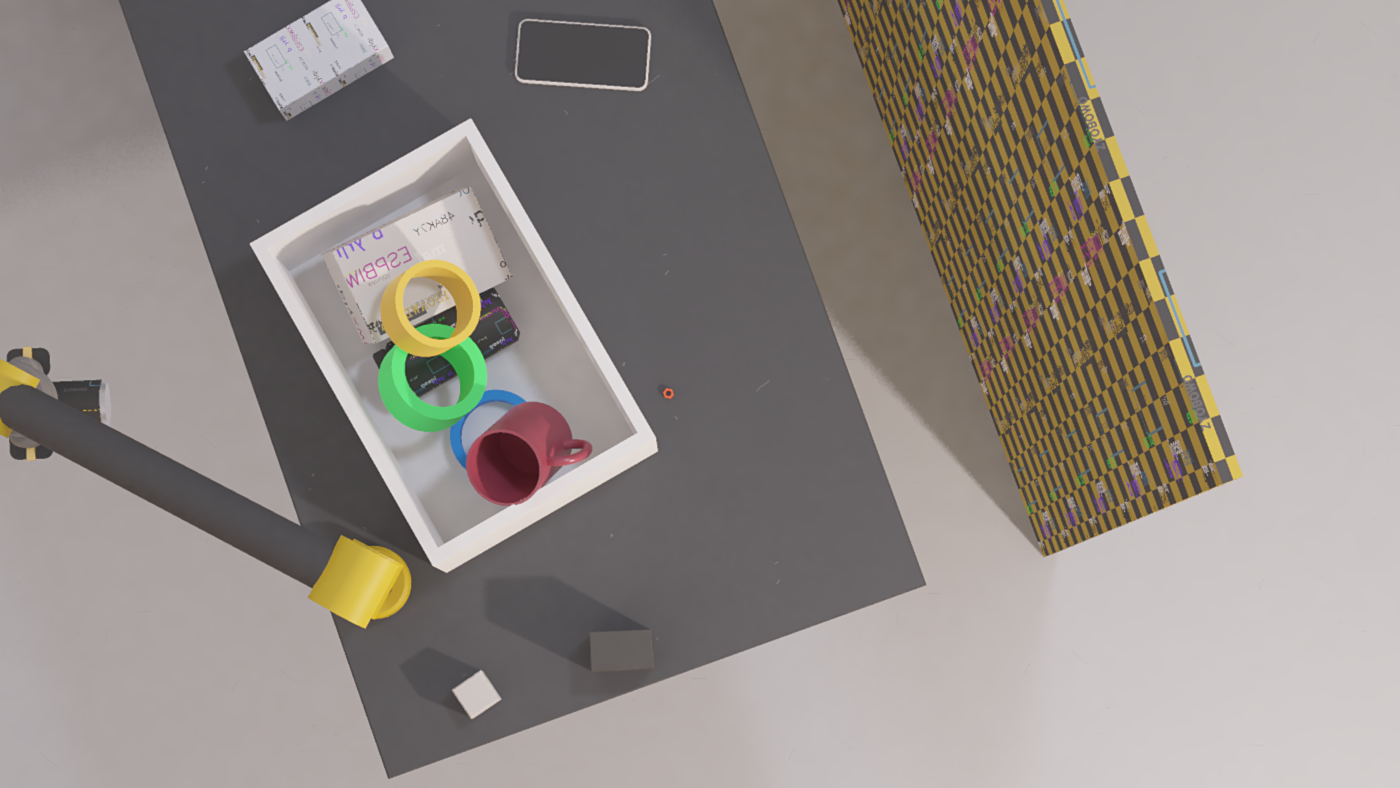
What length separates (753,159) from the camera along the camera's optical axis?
329.1 cm

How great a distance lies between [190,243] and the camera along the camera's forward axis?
4.169 m

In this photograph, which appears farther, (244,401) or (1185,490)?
(244,401)

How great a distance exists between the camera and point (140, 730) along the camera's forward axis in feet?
13.459

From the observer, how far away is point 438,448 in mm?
3257

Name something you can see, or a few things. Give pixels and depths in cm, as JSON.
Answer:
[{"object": "phone", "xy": [583, 55], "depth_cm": 329.4}]

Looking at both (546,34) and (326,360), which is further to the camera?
(546,34)

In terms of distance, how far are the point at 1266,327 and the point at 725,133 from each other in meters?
1.159

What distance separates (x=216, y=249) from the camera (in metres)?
3.281

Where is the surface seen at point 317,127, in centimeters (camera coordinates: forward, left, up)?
(329.4, 41.4, 28.9)

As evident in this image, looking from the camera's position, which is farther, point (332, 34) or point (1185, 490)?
point (332, 34)

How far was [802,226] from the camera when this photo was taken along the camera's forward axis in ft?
13.688

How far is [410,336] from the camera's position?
10.120 feet

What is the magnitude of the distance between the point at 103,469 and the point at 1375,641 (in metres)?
1.980

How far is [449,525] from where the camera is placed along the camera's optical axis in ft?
10.657

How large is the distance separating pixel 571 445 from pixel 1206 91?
1.425 m

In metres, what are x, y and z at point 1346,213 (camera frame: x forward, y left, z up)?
(4.175, -0.888, 0.248)

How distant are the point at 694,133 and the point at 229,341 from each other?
109.2 cm
